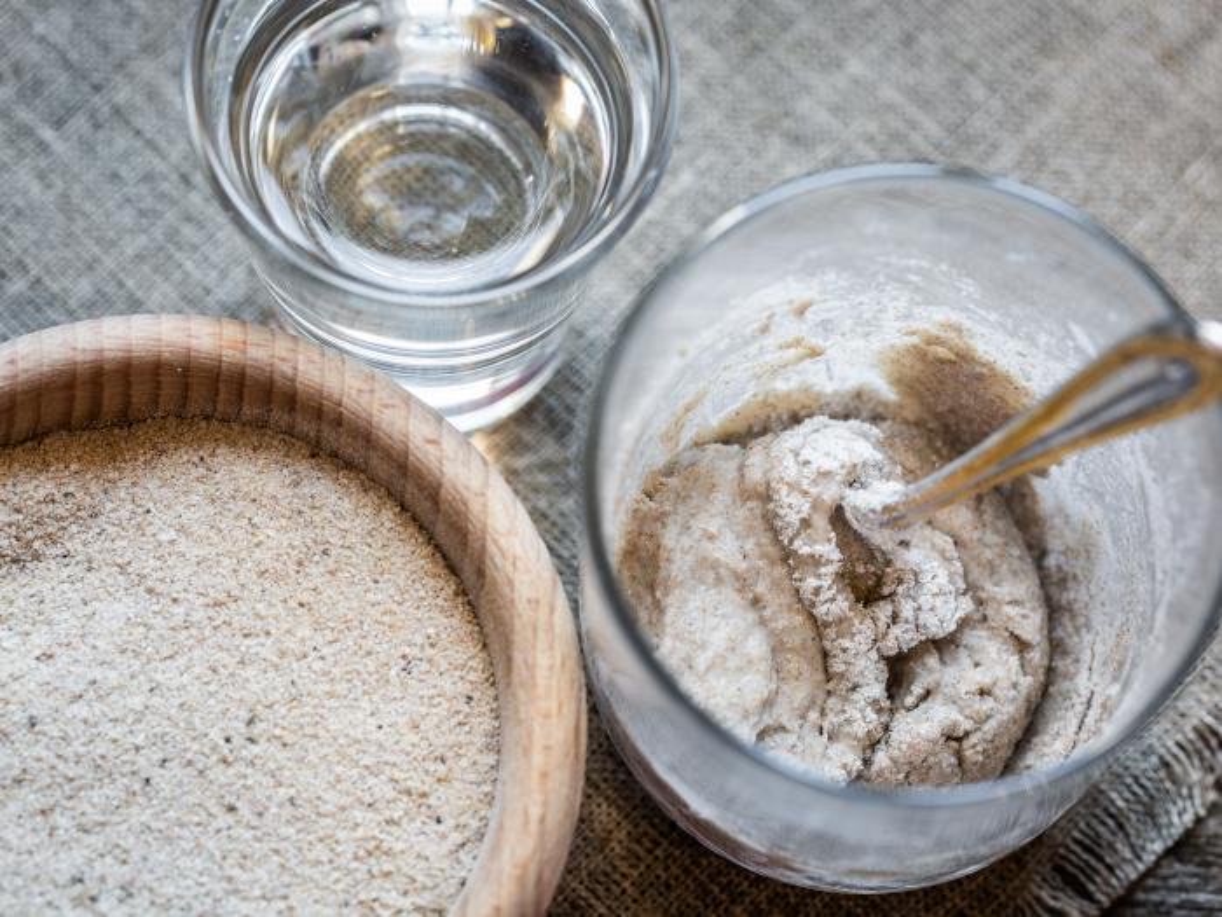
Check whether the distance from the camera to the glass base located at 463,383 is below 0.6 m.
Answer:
yep
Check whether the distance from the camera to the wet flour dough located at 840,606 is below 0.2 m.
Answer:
nope
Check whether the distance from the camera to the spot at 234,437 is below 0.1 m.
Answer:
nope
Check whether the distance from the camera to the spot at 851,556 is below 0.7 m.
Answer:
yep
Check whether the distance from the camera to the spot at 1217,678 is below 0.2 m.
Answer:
nope
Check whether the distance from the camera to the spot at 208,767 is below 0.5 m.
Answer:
yep
